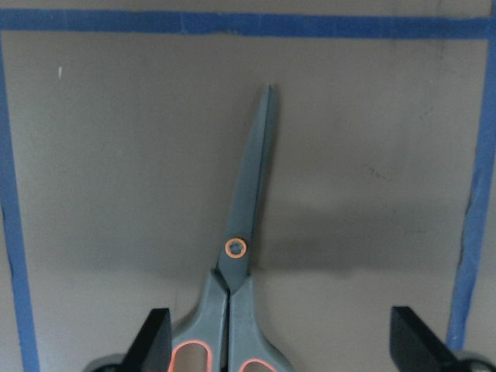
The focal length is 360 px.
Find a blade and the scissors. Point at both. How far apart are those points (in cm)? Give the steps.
Blade: pixel (233, 269), depth ≈ 18.6 cm
Scissors: pixel (222, 323), depth ≈ 19.0 cm
Difference across the image ≈ 3.0 cm
Depth difference = 19.0 − 18.6 = 0.4 cm
Distance = √(difference across the image² + depth difference²) = √(3.0² + 0.4²) = 3.0 cm
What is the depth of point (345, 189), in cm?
18.3
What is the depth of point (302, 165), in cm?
18.1
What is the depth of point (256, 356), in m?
0.193
